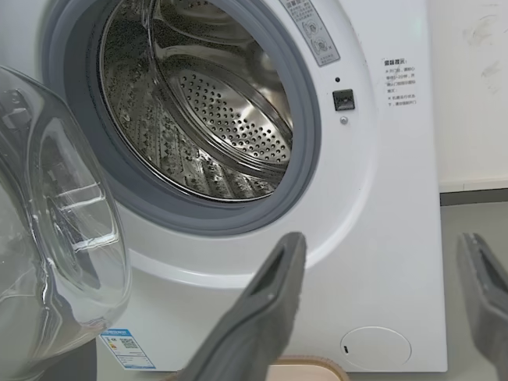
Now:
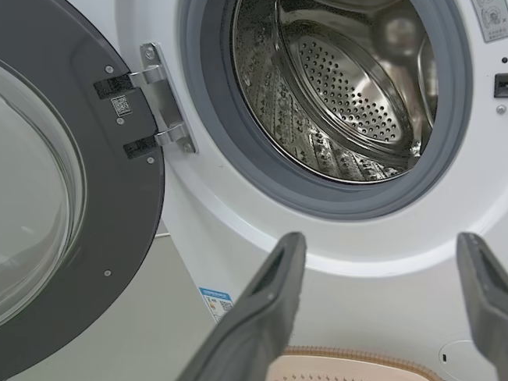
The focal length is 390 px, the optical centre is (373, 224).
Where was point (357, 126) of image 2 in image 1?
[247, 151]
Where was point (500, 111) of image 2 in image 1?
[343, 121]
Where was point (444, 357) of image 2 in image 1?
[345, 349]
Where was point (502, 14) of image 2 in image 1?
[327, 43]
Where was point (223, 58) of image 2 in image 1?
[92, 96]
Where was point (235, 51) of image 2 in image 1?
[104, 89]
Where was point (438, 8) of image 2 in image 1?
[275, 41]
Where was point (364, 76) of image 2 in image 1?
[248, 104]
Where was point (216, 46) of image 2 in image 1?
[82, 85]
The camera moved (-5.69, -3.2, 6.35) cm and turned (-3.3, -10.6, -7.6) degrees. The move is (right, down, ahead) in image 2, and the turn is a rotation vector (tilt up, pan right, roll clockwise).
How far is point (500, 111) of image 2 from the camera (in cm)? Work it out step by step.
Same point in image 1: (343, 121)
Lens distortion: small
Without the rotation = (343, 121) rotated by (3.3, 10.6, 7.6) degrees = (431, 98)
Disparity in x = 431 - 500 = -69 px
Pixels from centre = 431 - 373 = 58 px
Depth = (focal length * move right - pixels from centre * move ahead) / disparity = (390 * (-5.69) - 58 * 6.35) / (-69) = (-2219.1 - 368.3) / (-69) = -2587.4 / (-69) = 37.5 cm
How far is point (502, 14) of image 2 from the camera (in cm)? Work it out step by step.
Same point in image 1: (327, 43)
Lens distortion: small
Without the rotation = (327, 43) rotated by (3.3, 10.6, 7.6) degrees = (426, 15)
Disparity in x = 426 - 502 = -76 px
Pixels from centre = 426 - 373 = 53 px
Depth = (focal length * move right - pixels from centre * move ahead) / disparity = (390 * (-5.69) - 53 * 6.35) / (-76) = (-2219.1 - 336.55) / (-76) = -2555.65 / (-76) = 33.6 cm
